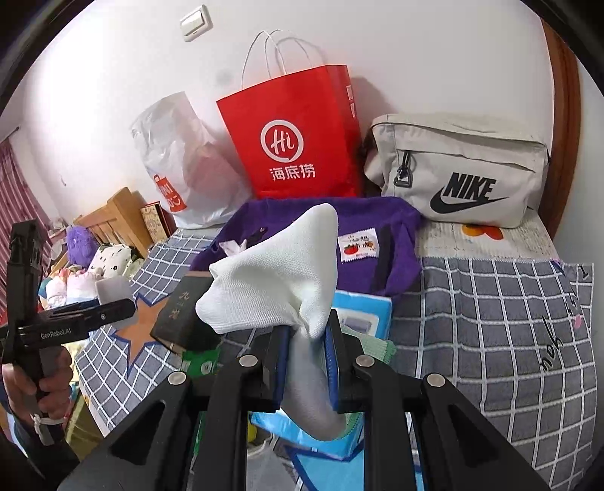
The distance of the surface at column 137, row 165 from the surface at column 439, row 80 is about 1010 millimeters.
The surface at column 389, row 246 sits 331 millimeters from the camera.
When the surface at column 150, row 342 and the surface at column 199, row 74 are compared by distance to the camera, the closer is the surface at column 150, row 342.
The nearer to the camera, of the surface at column 398, row 292 and the surface at column 439, row 80, is the surface at column 398, row 292.
The vector from the surface at column 389, row 246 to the surface at column 110, row 221 has a length of 1343 millimeters.
Measured from the camera, the farther of the surface at column 137, row 165 and the surface at column 110, row 221 is the surface at column 110, row 221.
